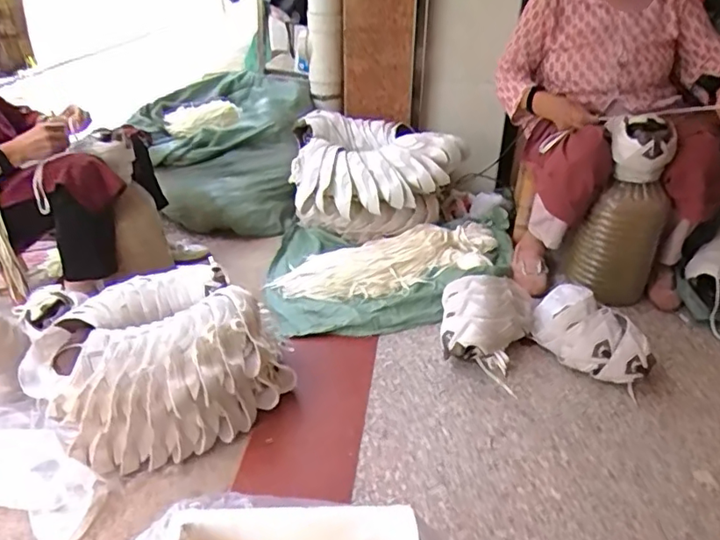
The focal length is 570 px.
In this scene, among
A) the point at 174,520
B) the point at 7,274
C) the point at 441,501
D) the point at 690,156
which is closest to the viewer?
the point at 174,520

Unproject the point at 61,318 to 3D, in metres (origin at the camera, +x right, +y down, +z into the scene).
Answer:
(-0.623, 0.102, 1.206)

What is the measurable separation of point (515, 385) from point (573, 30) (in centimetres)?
86.4

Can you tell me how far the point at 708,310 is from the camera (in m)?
1.371

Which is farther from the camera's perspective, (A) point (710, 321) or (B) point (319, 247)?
(B) point (319, 247)

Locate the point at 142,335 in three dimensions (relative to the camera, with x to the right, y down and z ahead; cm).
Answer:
(-39.7, 11.9, 105.2)

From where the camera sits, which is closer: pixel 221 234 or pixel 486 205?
pixel 486 205

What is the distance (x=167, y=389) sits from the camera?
102.4 cm

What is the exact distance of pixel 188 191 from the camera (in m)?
1.908

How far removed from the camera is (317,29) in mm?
1729

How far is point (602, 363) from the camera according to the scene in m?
1.181

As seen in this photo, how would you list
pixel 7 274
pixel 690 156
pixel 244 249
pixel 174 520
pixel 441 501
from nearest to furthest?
pixel 174 520 < pixel 441 501 < pixel 690 156 < pixel 7 274 < pixel 244 249

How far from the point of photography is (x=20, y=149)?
1353mm

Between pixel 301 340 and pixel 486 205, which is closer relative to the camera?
pixel 301 340

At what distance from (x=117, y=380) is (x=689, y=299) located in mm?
1301

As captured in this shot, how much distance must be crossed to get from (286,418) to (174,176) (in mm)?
1163

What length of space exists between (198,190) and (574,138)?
1182 millimetres

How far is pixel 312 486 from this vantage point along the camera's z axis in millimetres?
1021

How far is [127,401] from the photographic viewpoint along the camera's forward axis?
1.025 metres

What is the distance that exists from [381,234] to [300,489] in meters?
0.804

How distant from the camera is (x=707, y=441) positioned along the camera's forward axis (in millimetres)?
1069

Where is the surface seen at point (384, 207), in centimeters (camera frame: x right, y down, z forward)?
(6.8, -17.5, 160.0)

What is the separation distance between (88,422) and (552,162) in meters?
1.083
